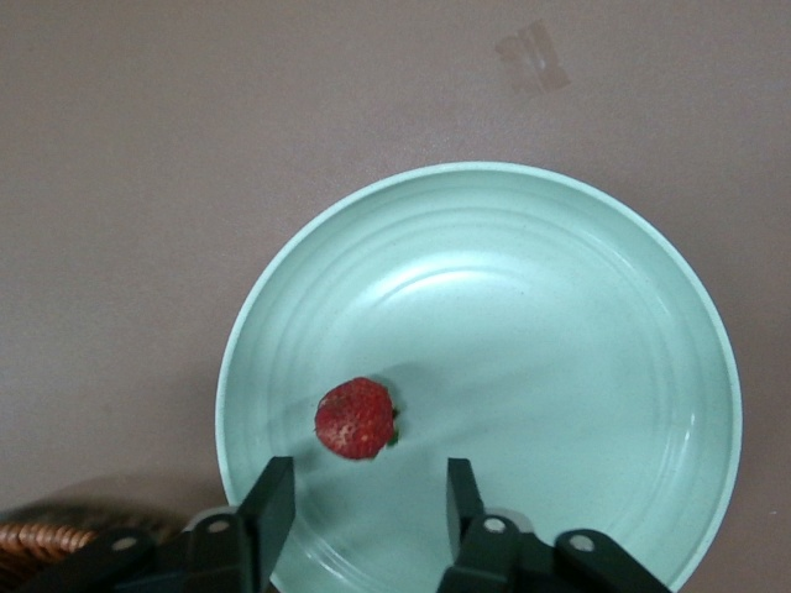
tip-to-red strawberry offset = left: 0.6 cm, up: 1.9 cm, forward: 1.5 cm
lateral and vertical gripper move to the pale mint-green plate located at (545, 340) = right: 7.1 cm, up: 4.3 cm
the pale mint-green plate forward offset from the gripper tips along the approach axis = 4.0 cm
